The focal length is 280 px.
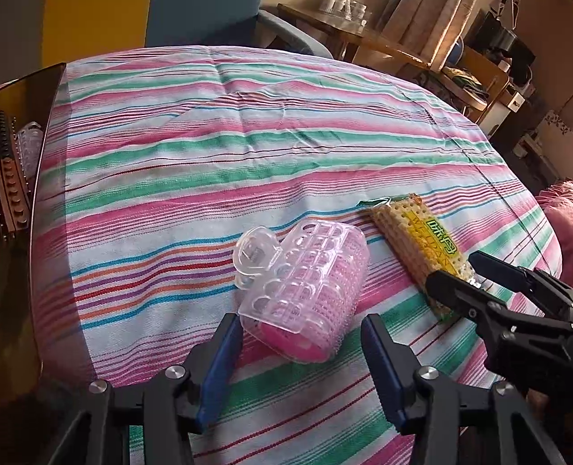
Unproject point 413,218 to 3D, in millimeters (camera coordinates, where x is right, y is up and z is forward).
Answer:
(91, 11, 181)

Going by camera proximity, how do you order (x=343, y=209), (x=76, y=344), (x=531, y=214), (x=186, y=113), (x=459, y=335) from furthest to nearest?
(x=531, y=214) > (x=186, y=113) > (x=343, y=209) > (x=459, y=335) > (x=76, y=344)

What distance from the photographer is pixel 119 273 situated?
12.2 centimetres

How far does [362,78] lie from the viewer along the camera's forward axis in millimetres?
422

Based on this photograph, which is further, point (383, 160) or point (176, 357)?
point (383, 160)

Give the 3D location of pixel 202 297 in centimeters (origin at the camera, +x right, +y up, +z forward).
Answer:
(-4.1, -3.1, 12.7)

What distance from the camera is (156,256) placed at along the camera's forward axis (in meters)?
0.13

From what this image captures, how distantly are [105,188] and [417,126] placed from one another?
1.317 feet

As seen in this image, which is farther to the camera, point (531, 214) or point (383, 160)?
point (531, 214)

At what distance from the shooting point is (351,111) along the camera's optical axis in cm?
31.3

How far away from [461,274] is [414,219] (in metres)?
0.05

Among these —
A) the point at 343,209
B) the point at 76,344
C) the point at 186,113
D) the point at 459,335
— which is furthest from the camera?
the point at 186,113

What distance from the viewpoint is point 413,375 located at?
0.07m

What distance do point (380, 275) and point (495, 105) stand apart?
2.09 metres

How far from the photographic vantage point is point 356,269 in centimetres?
12.9

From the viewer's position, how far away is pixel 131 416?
58mm

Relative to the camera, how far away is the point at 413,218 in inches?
7.13

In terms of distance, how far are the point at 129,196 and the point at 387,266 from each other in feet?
0.57

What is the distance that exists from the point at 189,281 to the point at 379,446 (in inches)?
5.00

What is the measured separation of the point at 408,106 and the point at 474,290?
39.7 cm

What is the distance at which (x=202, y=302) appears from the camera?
0.13m

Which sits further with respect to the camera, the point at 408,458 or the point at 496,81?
the point at 496,81

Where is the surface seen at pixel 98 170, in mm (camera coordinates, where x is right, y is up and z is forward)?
(-134, 45, 159)
